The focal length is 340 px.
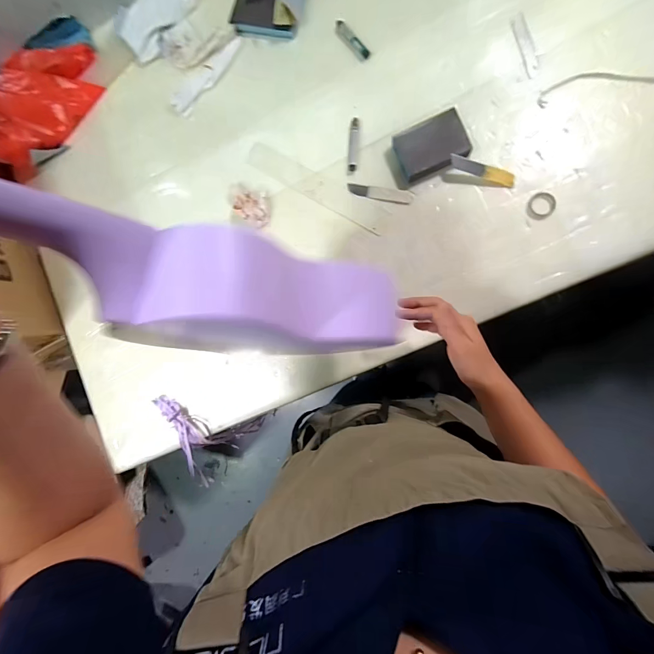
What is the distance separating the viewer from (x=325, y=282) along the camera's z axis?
0.287 metres

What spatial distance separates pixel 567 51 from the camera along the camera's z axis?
49.9cm

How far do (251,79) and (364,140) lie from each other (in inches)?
9.02

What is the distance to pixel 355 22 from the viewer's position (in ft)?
1.792

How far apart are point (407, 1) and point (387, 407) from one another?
2.082 feet

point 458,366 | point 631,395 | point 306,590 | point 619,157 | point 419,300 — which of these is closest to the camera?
point 306,590

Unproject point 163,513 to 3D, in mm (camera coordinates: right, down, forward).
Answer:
(-654, 746, 1348)

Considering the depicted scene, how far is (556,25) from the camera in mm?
499

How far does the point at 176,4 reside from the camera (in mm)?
597

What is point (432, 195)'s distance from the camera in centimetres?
52.3

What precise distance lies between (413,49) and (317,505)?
0.655 m

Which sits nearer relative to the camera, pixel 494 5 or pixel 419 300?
pixel 419 300

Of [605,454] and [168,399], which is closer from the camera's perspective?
[168,399]

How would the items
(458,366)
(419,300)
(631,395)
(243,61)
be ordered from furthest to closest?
(631,395)
(243,61)
(419,300)
(458,366)

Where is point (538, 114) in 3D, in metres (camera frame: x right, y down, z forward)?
(0.315, -0.316, 0.501)

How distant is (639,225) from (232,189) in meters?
0.612

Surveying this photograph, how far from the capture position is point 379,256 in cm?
53.0

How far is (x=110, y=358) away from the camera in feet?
1.966

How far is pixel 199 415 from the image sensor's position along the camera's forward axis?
1.876 feet

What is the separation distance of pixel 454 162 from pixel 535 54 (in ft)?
0.692

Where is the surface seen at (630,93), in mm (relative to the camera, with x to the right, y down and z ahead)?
(438, -337, 485)

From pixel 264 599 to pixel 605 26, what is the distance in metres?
0.793
